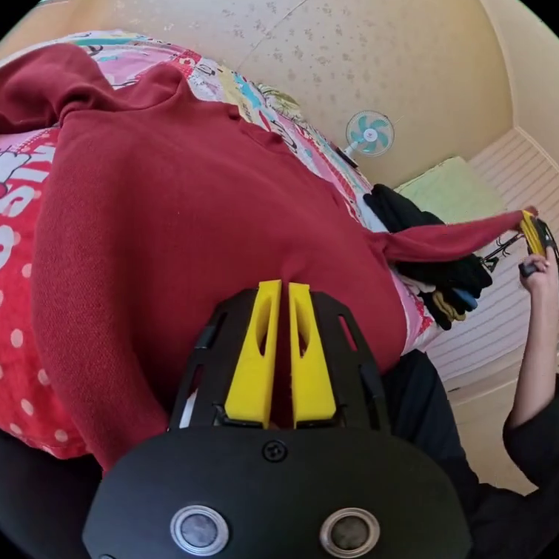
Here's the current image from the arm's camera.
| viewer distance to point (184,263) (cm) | 12 |
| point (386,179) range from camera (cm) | 210 |
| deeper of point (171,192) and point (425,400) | point (425,400) |
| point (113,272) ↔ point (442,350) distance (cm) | 302 |
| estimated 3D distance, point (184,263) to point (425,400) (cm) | 55 |
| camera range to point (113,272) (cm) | 8 |
